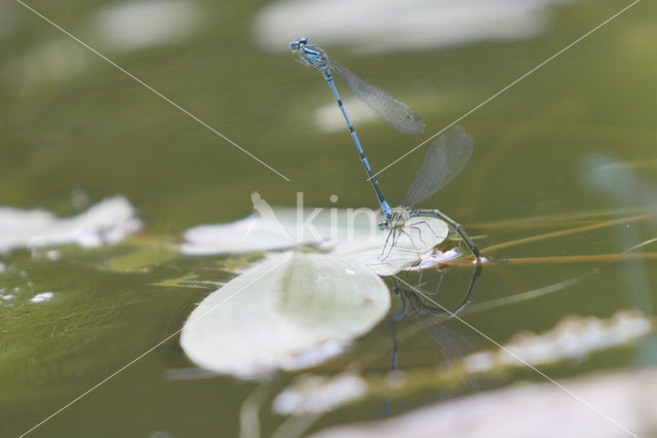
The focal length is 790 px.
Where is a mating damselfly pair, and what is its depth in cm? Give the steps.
Location: (407, 122)
Edges: (304, 38), (480, 260)
Size in the image = √((480 − 304)² + (260 − 38)²) = 283 px
Real size ≈ 4.9 cm
Depth = focal length × real size ÷ size in the image = 790 × 4.9 ÷ 283 = 13.7 cm
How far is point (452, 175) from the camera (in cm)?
13.4
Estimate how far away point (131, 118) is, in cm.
15.2
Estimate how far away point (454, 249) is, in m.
0.12
